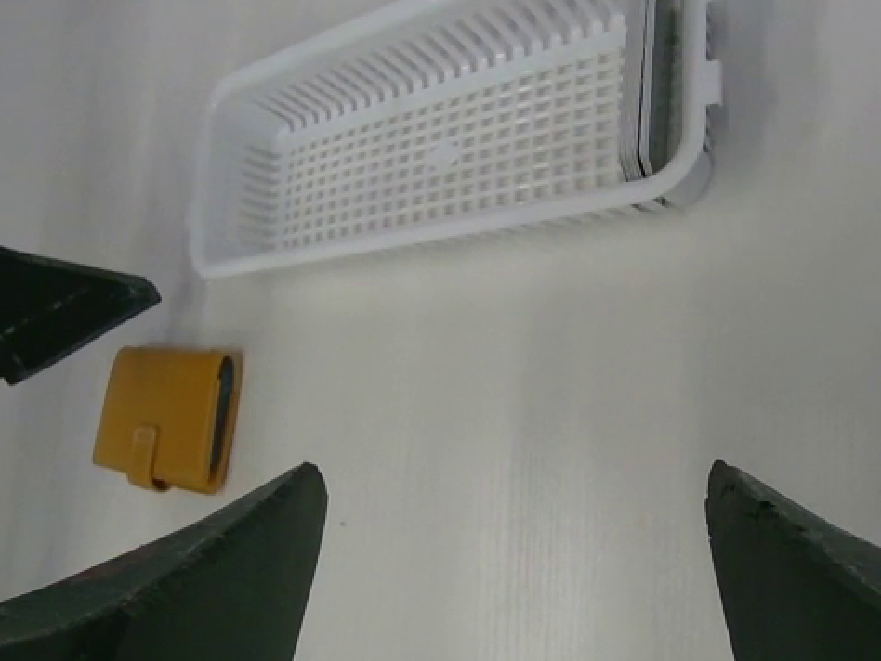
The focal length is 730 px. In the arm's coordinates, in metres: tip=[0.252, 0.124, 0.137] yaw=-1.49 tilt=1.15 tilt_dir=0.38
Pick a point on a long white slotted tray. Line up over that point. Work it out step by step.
Long white slotted tray: at (452, 114)
Where the gripper would land: (715, 497)
Error right in the picture: about -0.111 m
Error up in the picture: about 0.175 m
Picture right, in the arm's axes = (cos(yaw), sin(yaw)) = (cos(-1.49), sin(-1.49)) = (0.081, -0.997)
Picture up, in the arm's axes = (-sin(yaw), cos(yaw)) = (0.997, 0.081)
Move = error right * picture right + error up * picture up = -0.111 * (0.081, -0.997) + 0.175 * (0.997, 0.081) = (0.165, 0.125) m
New position = tip + move = (0.252, 0.124) + (0.165, 0.125) = (0.417, 0.249) m
Distance to move = sqrt(0.165^2 + 0.125^2) = 0.207 m
Lined up to begin with (within 0.02 m)? 0.207 >= 0.02, so no
